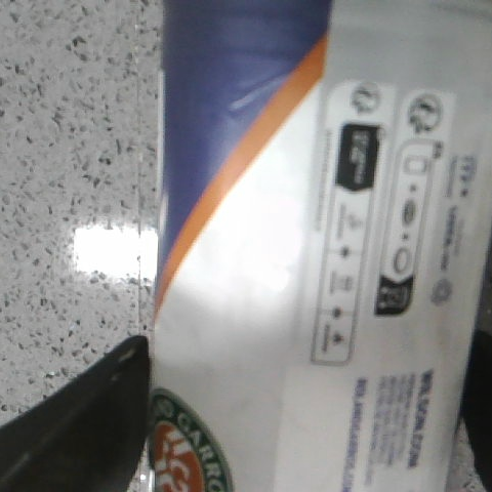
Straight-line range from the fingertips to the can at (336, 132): 2.5 in.
